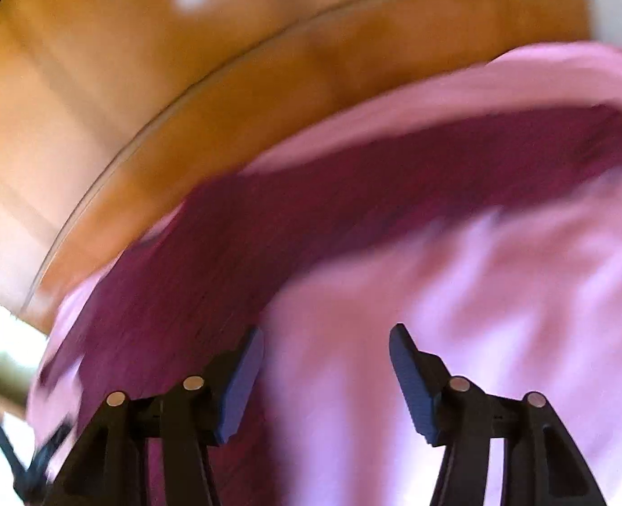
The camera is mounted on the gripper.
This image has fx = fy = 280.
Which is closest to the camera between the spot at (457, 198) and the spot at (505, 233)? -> The spot at (505, 233), by the look of it.
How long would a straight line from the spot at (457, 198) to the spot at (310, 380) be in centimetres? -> Approximately 16.1 cm.
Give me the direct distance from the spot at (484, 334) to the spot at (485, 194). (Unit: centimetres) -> Somewhere around 10.6 cm.
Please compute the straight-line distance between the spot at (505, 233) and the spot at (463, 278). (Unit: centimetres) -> Roughly 4.5 cm in a straight line.
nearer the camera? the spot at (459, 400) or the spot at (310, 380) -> Closer: the spot at (459, 400)
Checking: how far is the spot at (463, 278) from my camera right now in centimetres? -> Depth: 14.6 cm.
